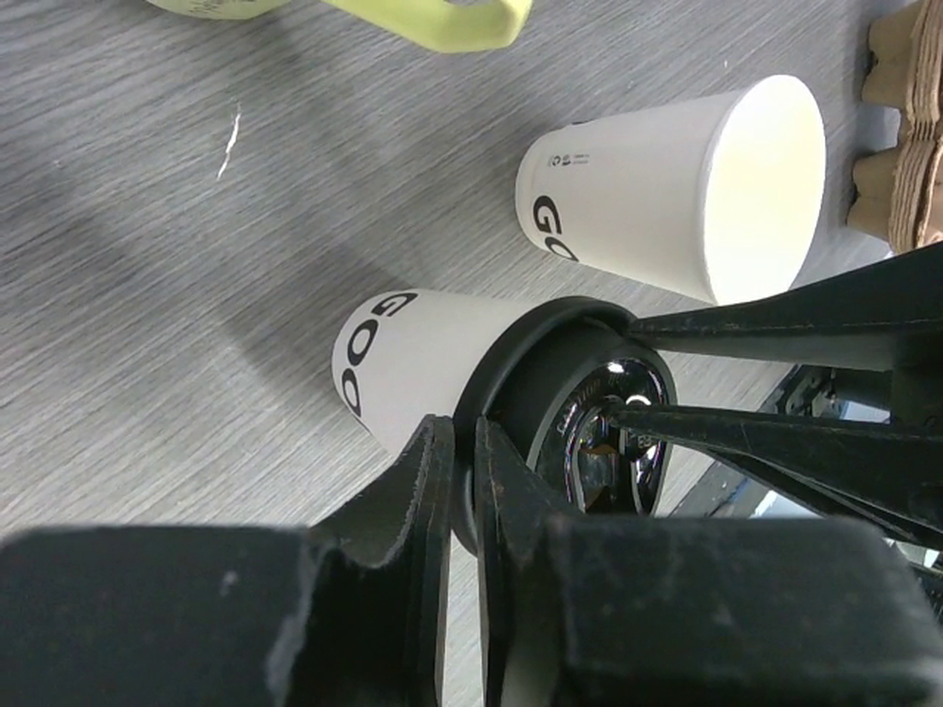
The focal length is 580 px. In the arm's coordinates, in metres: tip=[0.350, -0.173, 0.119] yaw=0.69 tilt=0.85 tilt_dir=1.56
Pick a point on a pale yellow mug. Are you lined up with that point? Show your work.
Pale yellow mug: pixel (439, 25)
Where the gripper would land if lowered vertically: (398, 395)
Error right in the picture ≈ 0.020 m
Error up in the picture ≈ 0.104 m
Picture right, in the arm's axes = (cos(yaw), sin(yaw)) = (cos(0.69), sin(0.69)) = (0.771, 0.637)
Picture up, in the arm's axes = (-sin(yaw), cos(yaw)) = (-0.637, 0.771)
Move = error right × picture right + error up × picture up = 0.020 × (0.771, 0.637) + 0.104 × (-0.637, 0.771) = (-0.051, 0.093) m
Target = tip + move = (0.350, -0.173) + (-0.051, 0.093) = (0.299, -0.080) m
Distance to move = √((-0.051)² + 0.093²) = 0.106 m
Lined up (within 0.02 m)? 0.106 ≥ 0.02, so no
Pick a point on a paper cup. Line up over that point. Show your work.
Paper cup: pixel (693, 198)
Where the gripper would land if lowered vertically: (398, 395)
Error right in the picture ≈ 0.098 m
Error up in the picture ≈ 0.057 m
Picture right, in the arm's axes = (cos(yaw), sin(yaw)) = (cos(0.69), sin(0.69)) = (0.771, 0.637)
Picture up, in the arm's axes = (-sin(yaw), cos(yaw)) = (-0.637, 0.771)
Move = error right × picture right + error up × picture up = 0.098 × (0.771, 0.637) + 0.057 × (-0.637, 0.771) = (0.039, 0.106) m
Target = tip + move = (0.350, -0.173) + (0.039, 0.106) = (0.389, -0.067) m
Distance to move = √(0.039² + 0.106²) = 0.113 m
Already lined up (within 0.02 m)? 0.113 ≥ 0.02, so no
